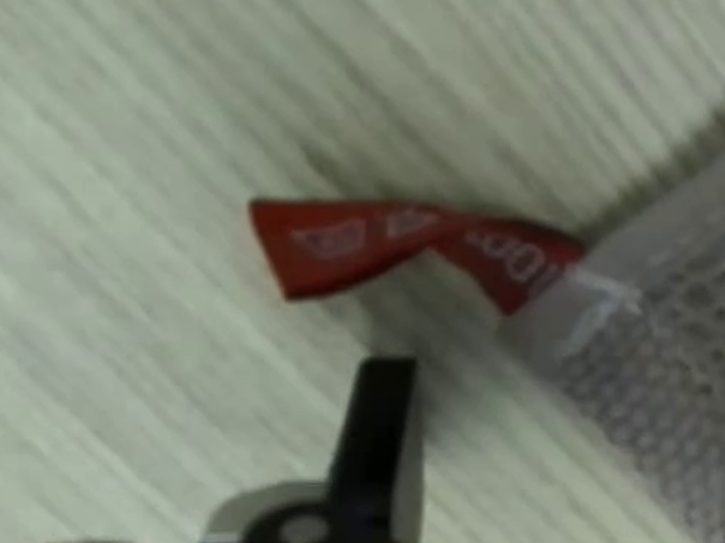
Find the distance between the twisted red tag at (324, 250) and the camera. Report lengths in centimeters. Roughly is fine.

approximately 15cm

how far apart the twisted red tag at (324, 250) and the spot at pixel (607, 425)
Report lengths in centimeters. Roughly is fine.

approximately 5cm

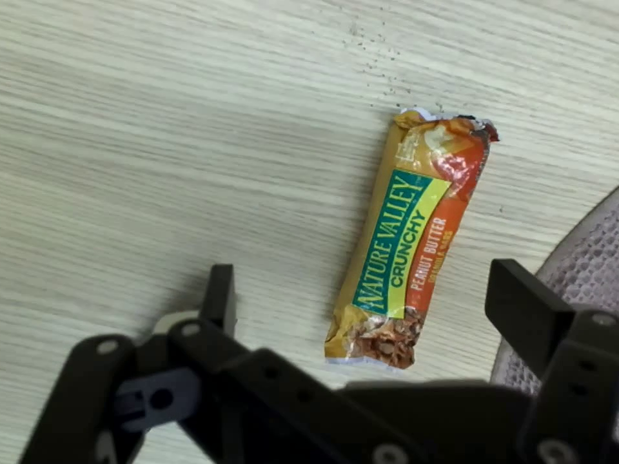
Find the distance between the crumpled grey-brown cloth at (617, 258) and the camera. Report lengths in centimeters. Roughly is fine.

approximately 24cm

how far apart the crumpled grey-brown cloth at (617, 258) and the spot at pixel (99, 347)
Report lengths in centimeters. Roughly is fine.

approximately 23cm

